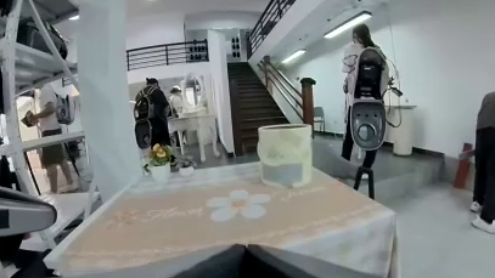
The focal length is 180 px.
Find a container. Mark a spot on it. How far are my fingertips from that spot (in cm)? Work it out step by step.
Where the fingertips would meet: at (237, 240), depth ≈ 10.7 cm
Container: at (285, 153), depth ≈ 52.9 cm
Forward = object depth - fingertip depth = 52.9 - 10.7 = 42.2 cm
Right of the fingertips ≈ 11.5 cm
Down from the fingertips ≈ -5.7 cm
Distance = sqrt(forward^2 + right^2 + down^2) = sqrt(42.2^2 + 11.5^2 + (-5.7)^2) = 44.1 cm
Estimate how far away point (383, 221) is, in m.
0.343
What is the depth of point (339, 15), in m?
2.802
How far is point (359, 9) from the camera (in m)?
2.452
